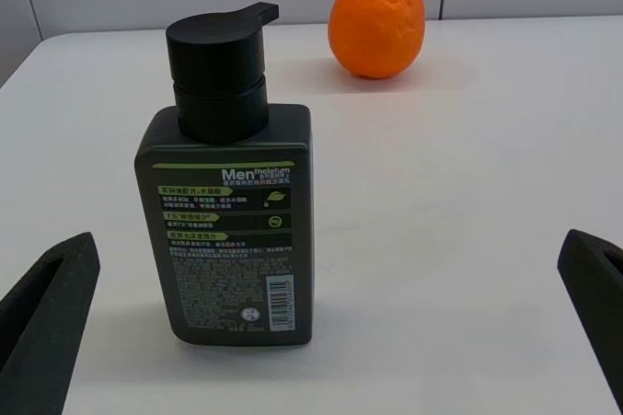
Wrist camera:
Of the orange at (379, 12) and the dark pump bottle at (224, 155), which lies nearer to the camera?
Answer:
The dark pump bottle is closest.
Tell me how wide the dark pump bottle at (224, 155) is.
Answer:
It's about 6.3cm across.
